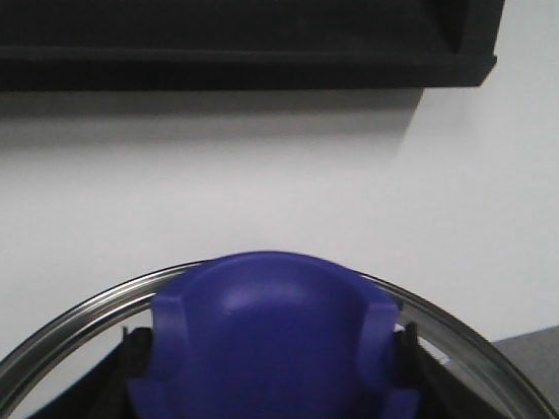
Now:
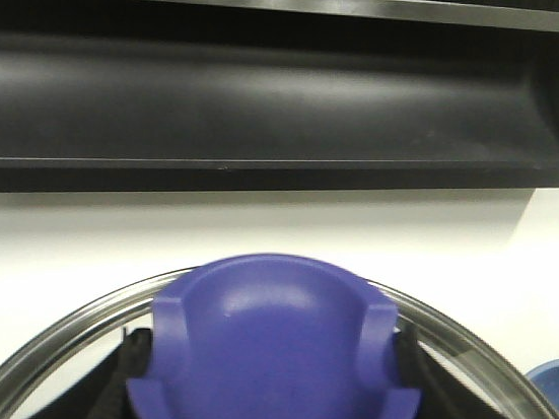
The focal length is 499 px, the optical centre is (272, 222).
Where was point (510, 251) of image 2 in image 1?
[399, 160]
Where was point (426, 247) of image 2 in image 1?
[312, 160]
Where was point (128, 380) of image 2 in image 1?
on the gripper
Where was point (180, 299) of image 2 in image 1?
moved
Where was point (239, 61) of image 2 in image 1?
out of view
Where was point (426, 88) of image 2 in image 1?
out of view
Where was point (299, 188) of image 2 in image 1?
[145, 88]
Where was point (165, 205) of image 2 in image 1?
out of view
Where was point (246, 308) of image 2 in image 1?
moved
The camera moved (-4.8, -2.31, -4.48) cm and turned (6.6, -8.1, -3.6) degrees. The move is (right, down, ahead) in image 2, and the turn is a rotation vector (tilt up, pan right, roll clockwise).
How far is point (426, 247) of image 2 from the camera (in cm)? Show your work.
Same point in image 1: (312, 160)
Lens distortion: small
Without the rotation = (312, 160) rotated by (-6.6, 8.1, 3.6) degrees = (386, 222)
Disparity in x = 386 - 426 = -40 px
Pixels from centre = 386 - 272 = 114 px
Depth = (focal length * move right - pixels from centre * move ahead) / disparity = (499 * (-4.8) - 114 * (-4.48)) / (-40) = (-2395.2 - (-510.72)) / (-40) = -1884.48 / (-40) = 47.1 cm
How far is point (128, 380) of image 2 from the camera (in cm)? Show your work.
Same point in image 1: it moves with the camera, so can't triangulate
Estimated depth ~ 9.4 cm
